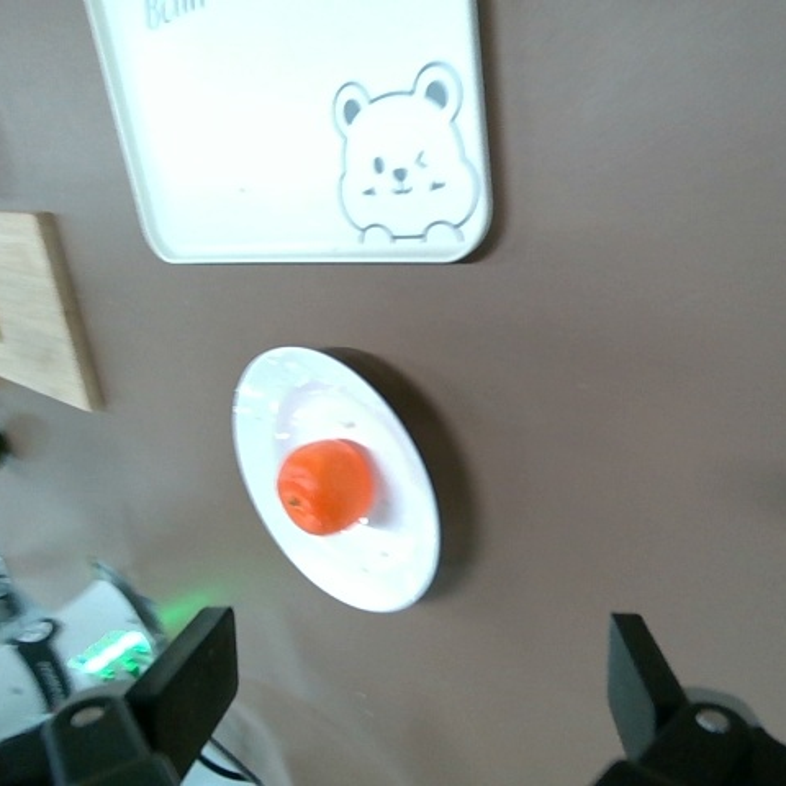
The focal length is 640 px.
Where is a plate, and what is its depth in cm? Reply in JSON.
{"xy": [298, 397], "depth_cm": 51.2}
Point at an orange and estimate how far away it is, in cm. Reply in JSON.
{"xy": [325, 483], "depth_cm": 46.9}
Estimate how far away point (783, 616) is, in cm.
34.4
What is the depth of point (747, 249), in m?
0.296
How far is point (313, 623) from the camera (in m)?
0.649
